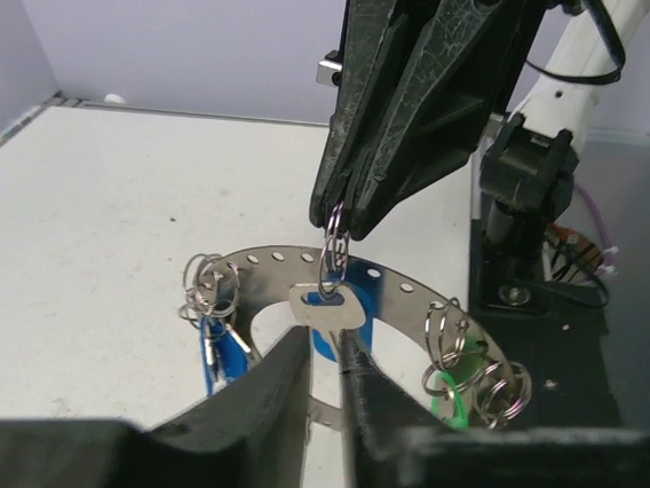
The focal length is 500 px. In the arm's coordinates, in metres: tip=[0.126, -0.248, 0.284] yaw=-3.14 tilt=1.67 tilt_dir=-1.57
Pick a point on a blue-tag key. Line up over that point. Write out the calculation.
Blue-tag key: at (329, 306)
Where the gripper would land: below the picture
Offset right in the picture ≈ 0.001 m
Offset up in the picture ≈ 0.015 m
Picture right, in the arm's axes = (cos(yaw), sin(yaw)) = (cos(-3.14), sin(-3.14)) = (-1.000, -0.002)
Picture up, in the arm's axes = (-sin(yaw), cos(yaw)) = (0.002, -1.000)
Move = offset right * picture right + offset up * picture up = 0.001 * (-1.000, -0.002) + 0.015 * (0.002, -1.000) = (-0.001, -0.015) m
Goal = tip + move = (0.126, -0.248) + (-0.001, -0.015) = (0.125, -0.263) m
Length of the move = sqrt((-0.001)^2 + (-0.015)^2) = 0.015 m
Lined up before the move (within 0.02 m)? 0.015 < 0.02, so yes
